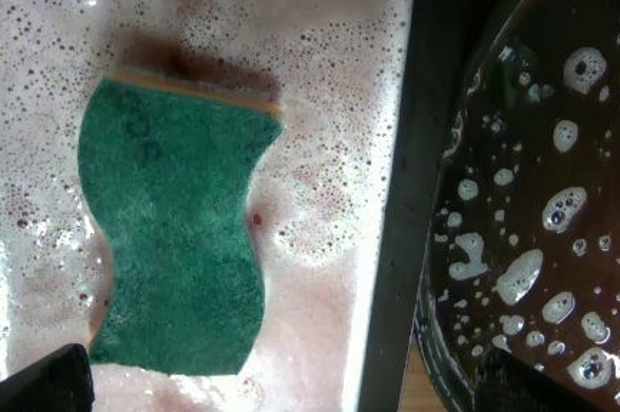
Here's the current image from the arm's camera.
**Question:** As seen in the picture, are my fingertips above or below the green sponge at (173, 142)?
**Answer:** Below

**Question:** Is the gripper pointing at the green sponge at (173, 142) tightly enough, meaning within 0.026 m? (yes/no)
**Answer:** No

